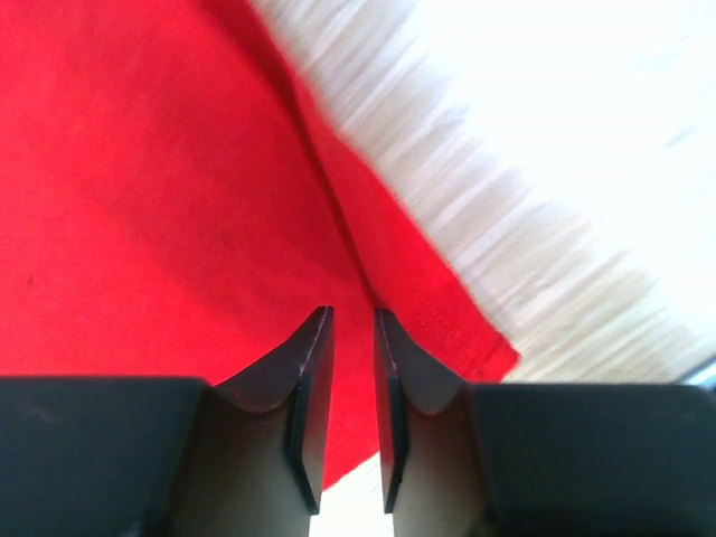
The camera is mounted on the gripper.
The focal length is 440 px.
Camera distance of the spot at pixel x=346, y=74? A rough figure will do. about 0.14 m
I need the actual distance from the spot at pixel x=346, y=74 to the spot at pixel x=141, y=18, not the on-screen one. A rough figure will do. about 0.06 m
Is the spot at pixel x=300, y=229 nearer the camera than the spot at pixel x=401, y=481, or is it the reverse? the spot at pixel x=401, y=481
Next, the distance between the spot at pixel x=300, y=229 and the spot at pixel x=441, y=166. A rough figure will do. about 0.05 m
Need to know if the spot at pixel x=141, y=18 is further from the camera than the spot at pixel x=294, y=463. yep
Along the viewing direction, how far away is the spot at pixel x=441, y=166? A rough figure will do. about 0.15 m
Now find how far the spot at pixel x=384, y=75 is from the spot at pixel x=294, y=463. A rough figure will do. about 0.11 m
